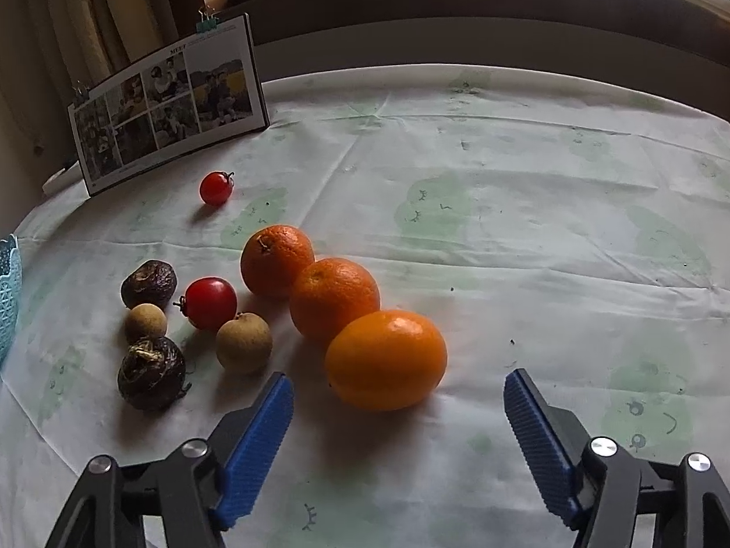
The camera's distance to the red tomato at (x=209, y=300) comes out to 6.3 inches.
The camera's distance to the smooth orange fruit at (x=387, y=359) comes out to 4.6 inches.
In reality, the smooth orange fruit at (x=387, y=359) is 1.7 inches wide.
